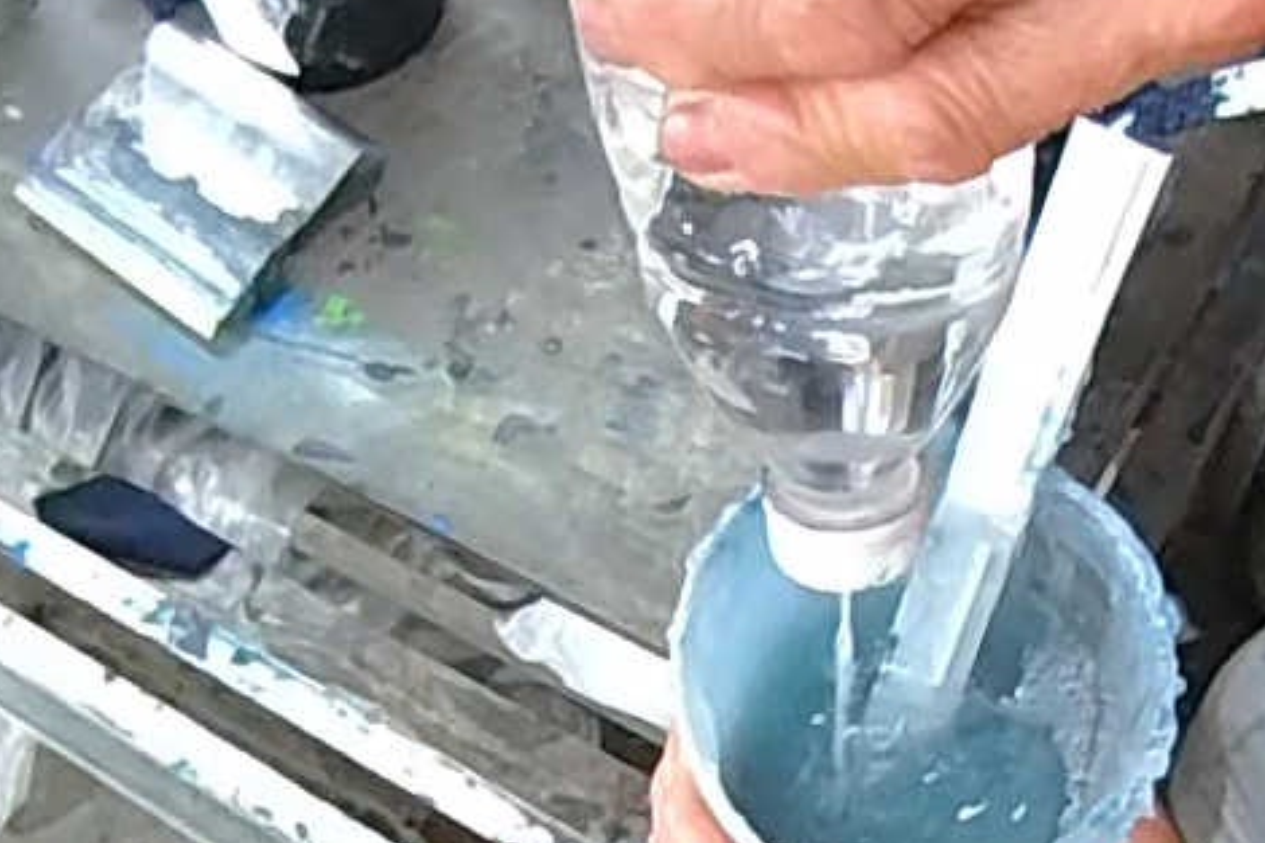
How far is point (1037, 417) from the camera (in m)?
0.34
